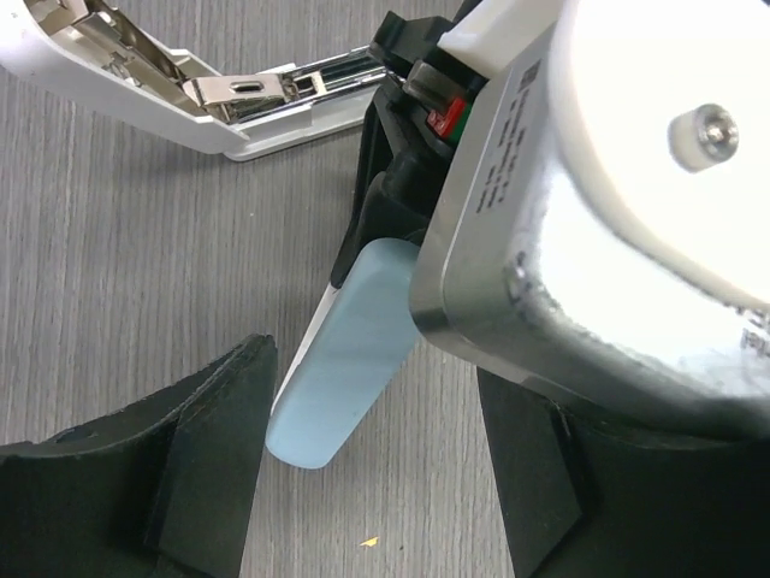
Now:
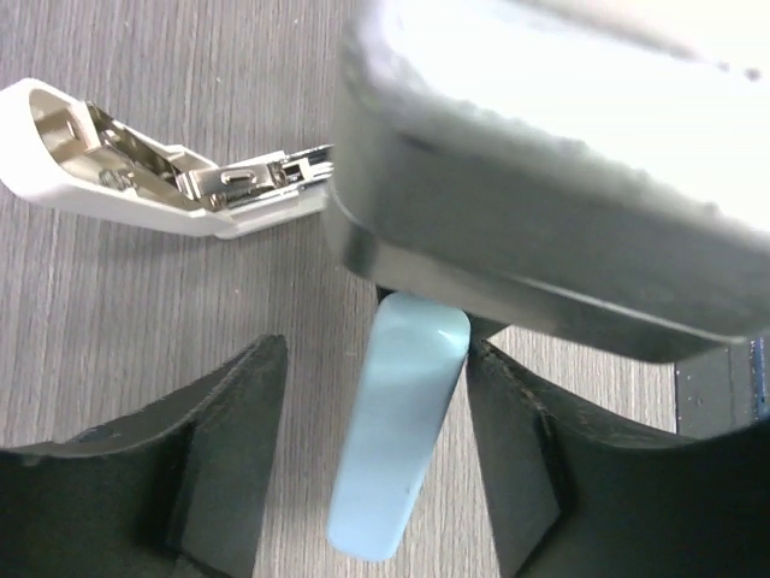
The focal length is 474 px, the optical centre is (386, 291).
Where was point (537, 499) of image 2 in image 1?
on the gripper
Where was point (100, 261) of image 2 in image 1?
[115, 184]
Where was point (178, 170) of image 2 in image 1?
[185, 76]
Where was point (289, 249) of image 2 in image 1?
[304, 172]
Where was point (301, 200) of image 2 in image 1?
[314, 118]
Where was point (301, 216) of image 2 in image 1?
[315, 136]
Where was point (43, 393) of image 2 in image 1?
[65, 313]
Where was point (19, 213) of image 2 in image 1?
[35, 136]
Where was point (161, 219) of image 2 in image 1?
[167, 122]
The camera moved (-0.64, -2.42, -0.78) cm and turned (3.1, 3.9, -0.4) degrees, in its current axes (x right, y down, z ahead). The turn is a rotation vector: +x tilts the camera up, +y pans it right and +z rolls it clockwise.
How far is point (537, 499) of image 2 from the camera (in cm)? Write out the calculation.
Match in image 1: it moves with the camera, so can't triangulate
Depth by eye ≈ 8.2 cm
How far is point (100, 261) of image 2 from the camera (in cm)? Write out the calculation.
Match in image 1: (115, 184)
Lens distortion: small
Without the rotation = (115, 184) rotated by (-3.1, -3.9, 0.4) degrees = (74, 205)
Parallax in y = 205 − 261 = -56 px
Pixels from centre = 205 − 291 = -86 px
Depth = (focal length × move down − pixels from centre × move ahead) / parallax = (474 × (-2.42) − (-86) × (-0.78)) / (-56) = (-1147.08 − 67.08) / (-56) = -1214.16 / (-56) = 21.7 cm
